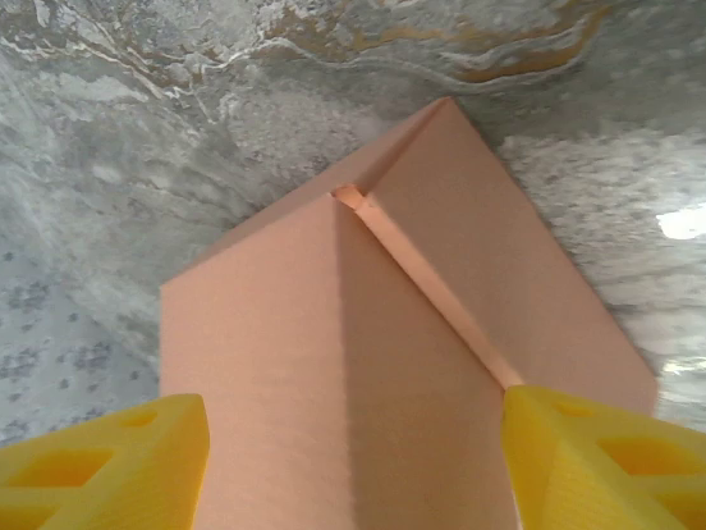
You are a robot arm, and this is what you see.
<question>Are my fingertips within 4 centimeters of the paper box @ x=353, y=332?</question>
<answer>yep</answer>
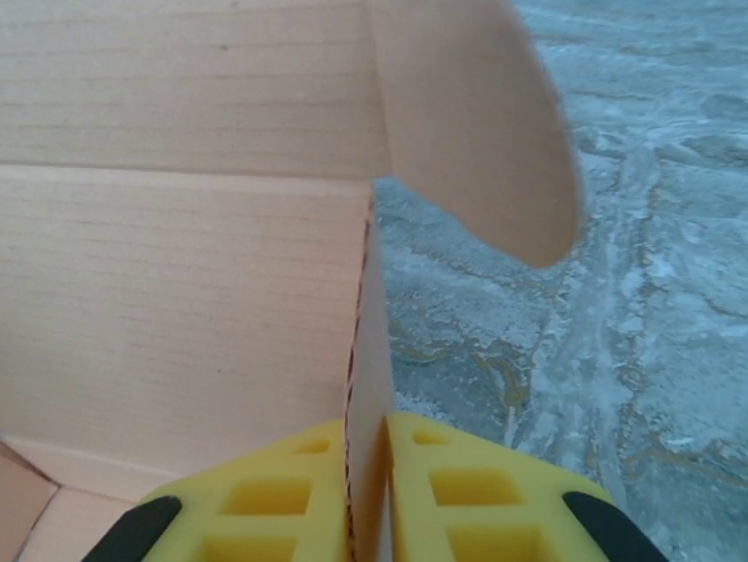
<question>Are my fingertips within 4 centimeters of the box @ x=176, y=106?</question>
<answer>nope</answer>
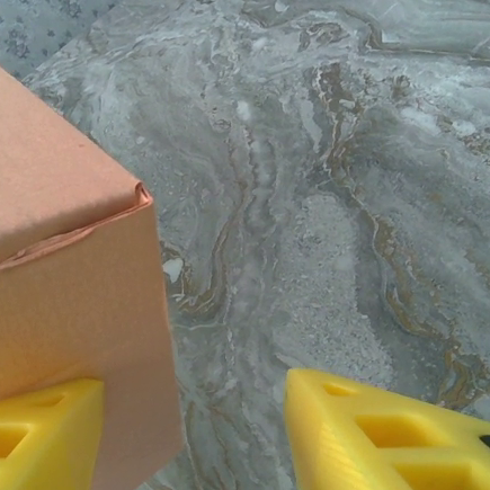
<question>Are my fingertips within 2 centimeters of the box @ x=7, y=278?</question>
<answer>nope</answer>
